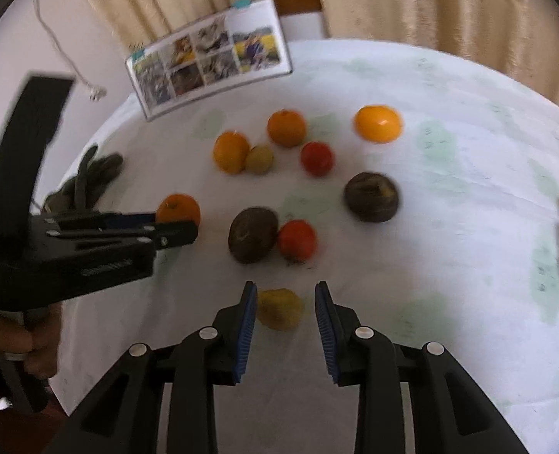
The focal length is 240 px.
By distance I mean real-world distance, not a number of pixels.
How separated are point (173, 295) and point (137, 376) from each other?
0.129 metres

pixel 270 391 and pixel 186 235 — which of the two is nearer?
pixel 270 391

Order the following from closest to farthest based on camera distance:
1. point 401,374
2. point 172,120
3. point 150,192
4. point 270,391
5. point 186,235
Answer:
point 401,374, point 270,391, point 186,235, point 150,192, point 172,120

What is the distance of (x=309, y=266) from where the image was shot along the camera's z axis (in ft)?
0.518

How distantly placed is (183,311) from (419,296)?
168 millimetres

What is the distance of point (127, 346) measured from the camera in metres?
0.159

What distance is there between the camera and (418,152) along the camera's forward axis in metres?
0.182

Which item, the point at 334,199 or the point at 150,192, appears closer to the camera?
the point at 334,199

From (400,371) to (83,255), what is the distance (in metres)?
0.128

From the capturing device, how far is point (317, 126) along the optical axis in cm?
23.1

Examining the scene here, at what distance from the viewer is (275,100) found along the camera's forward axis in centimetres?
28.3

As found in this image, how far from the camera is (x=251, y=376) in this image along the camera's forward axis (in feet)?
0.425

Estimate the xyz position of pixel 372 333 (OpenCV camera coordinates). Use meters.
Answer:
(0.032, 0.037, 0.071)

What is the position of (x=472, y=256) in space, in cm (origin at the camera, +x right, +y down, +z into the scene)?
(13.6, 2.0, 12.5)

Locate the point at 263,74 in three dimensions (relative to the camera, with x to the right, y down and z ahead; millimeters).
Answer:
(-27, -247, 326)

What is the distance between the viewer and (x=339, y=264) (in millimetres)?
153

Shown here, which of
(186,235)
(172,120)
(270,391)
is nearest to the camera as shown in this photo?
(270,391)

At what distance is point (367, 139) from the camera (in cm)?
20.4

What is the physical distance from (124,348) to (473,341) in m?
0.272

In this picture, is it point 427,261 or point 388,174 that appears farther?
point 388,174

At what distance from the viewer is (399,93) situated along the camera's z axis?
23.4cm

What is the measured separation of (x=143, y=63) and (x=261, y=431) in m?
0.531

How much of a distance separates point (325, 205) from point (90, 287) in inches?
6.40
